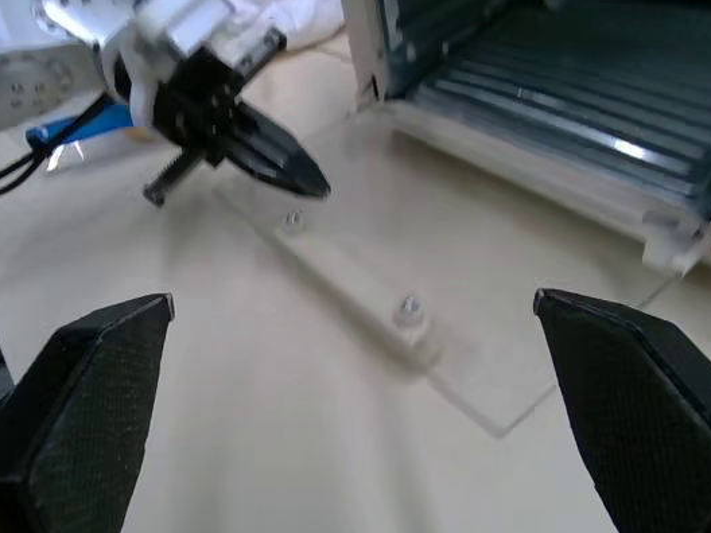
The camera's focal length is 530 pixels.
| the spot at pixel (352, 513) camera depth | 22.4 cm |
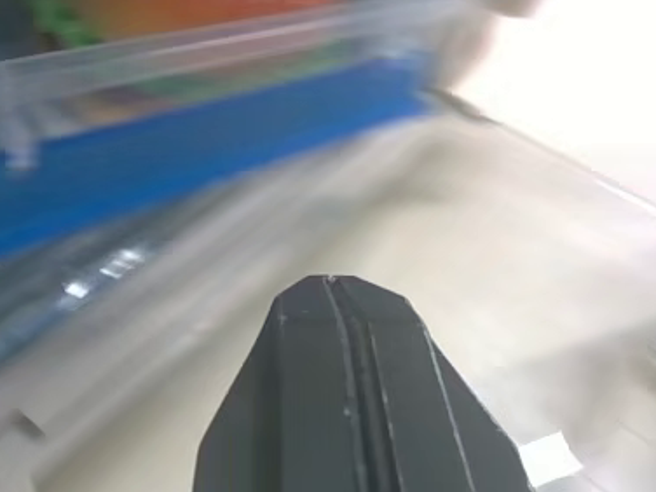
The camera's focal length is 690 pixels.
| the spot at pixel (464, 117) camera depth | 32.3 cm |
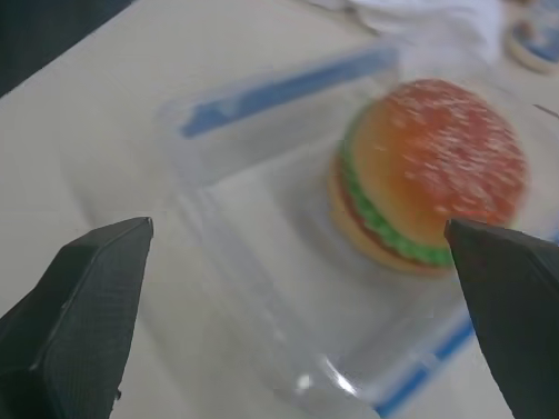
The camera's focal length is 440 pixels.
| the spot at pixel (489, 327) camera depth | 8.7 cm |
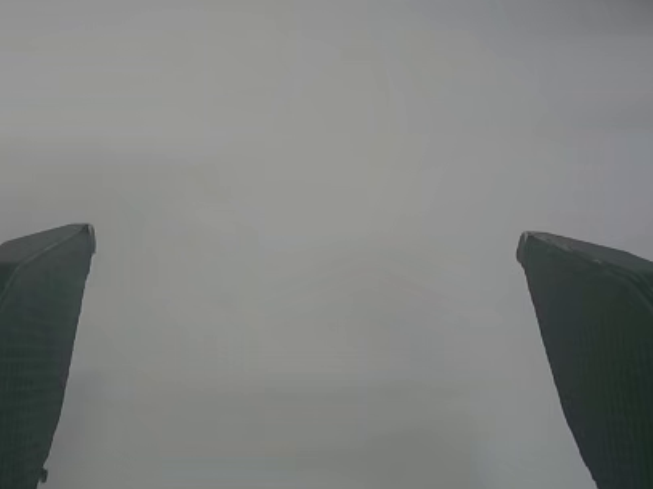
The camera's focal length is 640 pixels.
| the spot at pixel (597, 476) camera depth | 8.2 cm |
